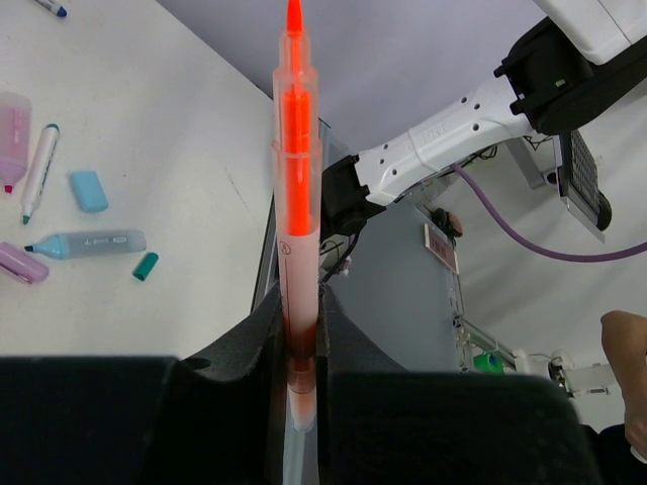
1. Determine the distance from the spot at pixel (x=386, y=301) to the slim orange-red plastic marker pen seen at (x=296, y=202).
0.654 m
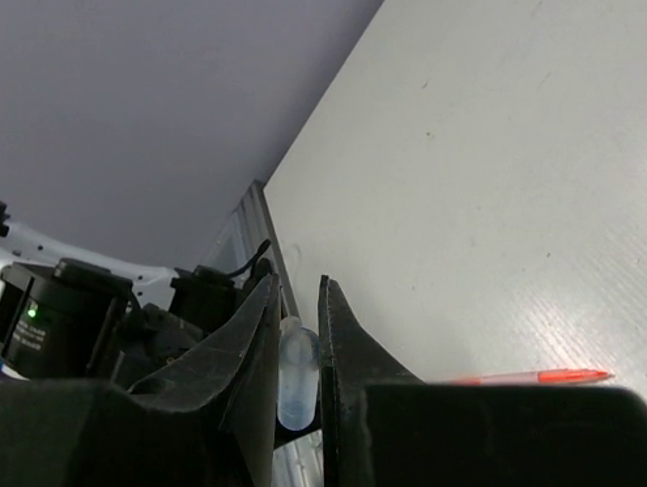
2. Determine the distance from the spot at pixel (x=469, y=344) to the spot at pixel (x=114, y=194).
0.665 m
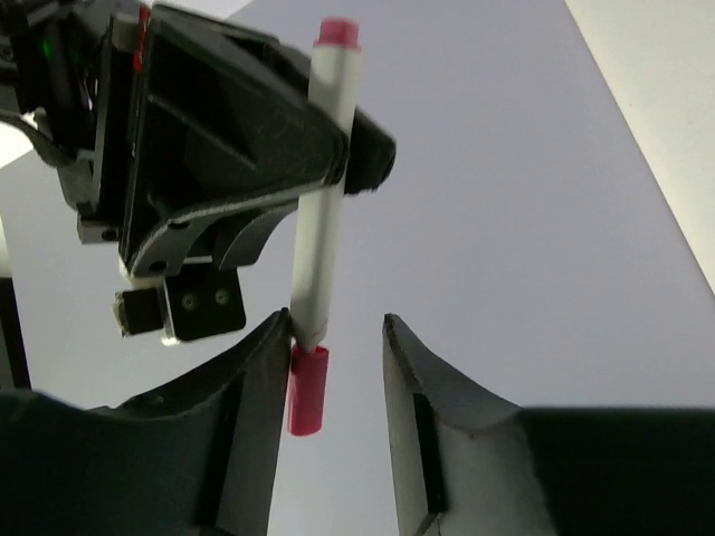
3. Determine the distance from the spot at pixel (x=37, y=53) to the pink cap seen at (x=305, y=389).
0.203 m
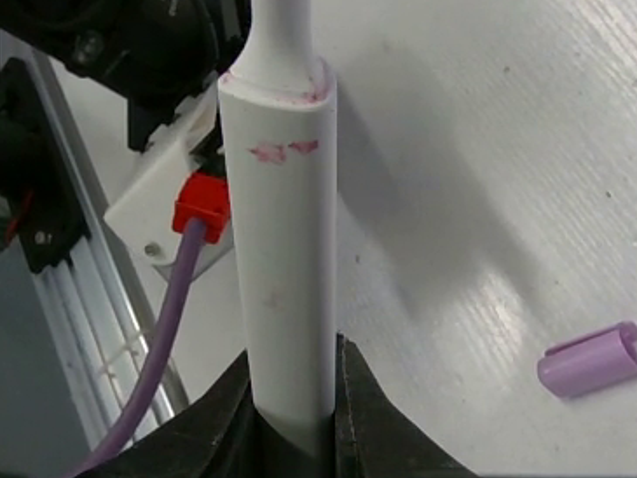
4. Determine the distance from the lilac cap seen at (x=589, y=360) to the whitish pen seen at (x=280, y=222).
0.244 m
